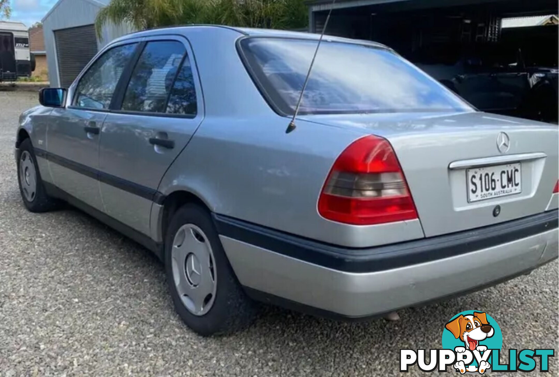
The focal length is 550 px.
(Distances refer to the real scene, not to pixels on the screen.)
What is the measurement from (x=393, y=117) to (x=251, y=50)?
0.83 metres

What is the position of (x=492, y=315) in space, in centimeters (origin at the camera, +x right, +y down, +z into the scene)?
(123, 74, 319)

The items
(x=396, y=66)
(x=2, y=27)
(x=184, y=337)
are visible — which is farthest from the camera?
(x=2, y=27)

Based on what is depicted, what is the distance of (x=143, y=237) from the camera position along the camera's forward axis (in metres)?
3.41

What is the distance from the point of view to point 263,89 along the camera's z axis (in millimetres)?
2654

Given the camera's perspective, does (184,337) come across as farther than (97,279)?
No

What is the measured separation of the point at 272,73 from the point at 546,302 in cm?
220

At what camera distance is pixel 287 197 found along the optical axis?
2285 mm

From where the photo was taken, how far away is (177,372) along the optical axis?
8.46ft

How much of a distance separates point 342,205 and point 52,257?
2748mm

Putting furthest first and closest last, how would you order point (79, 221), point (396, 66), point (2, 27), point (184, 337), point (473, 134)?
point (2, 27), point (79, 221), point (396, 66), point (184, 337), point (473, 134)

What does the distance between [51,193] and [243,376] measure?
3068 mm

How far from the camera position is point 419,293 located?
7.38 feet

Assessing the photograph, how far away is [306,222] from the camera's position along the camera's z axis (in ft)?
7.27

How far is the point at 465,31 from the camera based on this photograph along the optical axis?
17875mm

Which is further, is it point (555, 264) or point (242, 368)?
point (555, 264)

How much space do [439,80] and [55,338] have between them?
34.4 feet

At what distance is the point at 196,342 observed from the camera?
112 inches

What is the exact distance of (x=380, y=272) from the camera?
6.97 ft

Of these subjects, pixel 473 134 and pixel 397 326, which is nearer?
pixel 473 134

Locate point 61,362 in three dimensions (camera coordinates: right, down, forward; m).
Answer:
(-1.05, 0.84, 2.64)

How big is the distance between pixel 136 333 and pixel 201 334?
357 mm

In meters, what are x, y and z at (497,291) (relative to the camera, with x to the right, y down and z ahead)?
(1.40, 0.66, 3.54)
